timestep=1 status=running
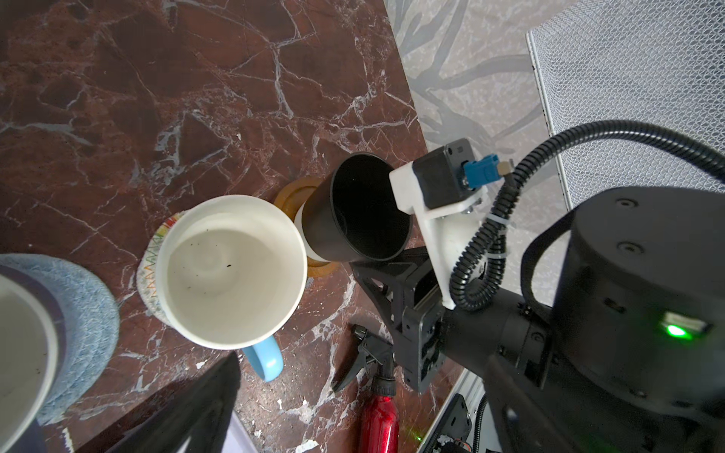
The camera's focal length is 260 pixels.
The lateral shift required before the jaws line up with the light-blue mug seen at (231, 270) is 12 centimetres to the left.
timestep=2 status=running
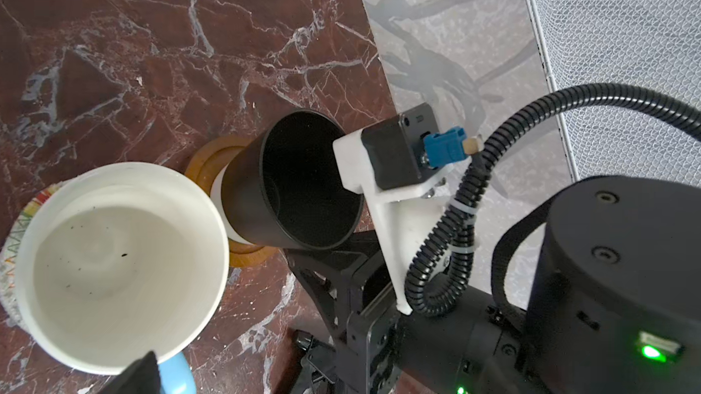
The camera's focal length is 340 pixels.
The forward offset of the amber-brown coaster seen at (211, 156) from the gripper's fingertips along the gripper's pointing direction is 20 centimetres.
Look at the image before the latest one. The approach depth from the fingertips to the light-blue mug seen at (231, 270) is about 13 centimetres.
